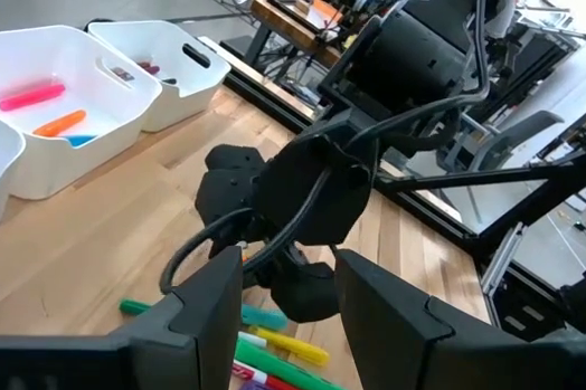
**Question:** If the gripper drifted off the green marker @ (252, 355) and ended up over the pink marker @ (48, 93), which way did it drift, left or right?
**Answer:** left

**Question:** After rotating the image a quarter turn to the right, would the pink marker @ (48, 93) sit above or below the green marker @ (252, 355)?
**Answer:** above

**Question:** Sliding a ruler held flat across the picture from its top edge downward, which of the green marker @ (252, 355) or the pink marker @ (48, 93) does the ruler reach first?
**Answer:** the pink marker

